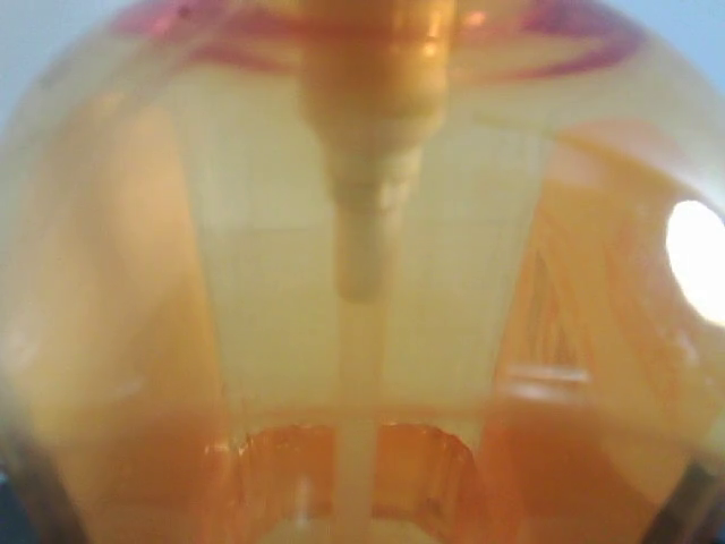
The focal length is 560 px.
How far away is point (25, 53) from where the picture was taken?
38.9 cm

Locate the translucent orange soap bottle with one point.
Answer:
[363, 285]

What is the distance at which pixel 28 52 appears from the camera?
0.389 meters
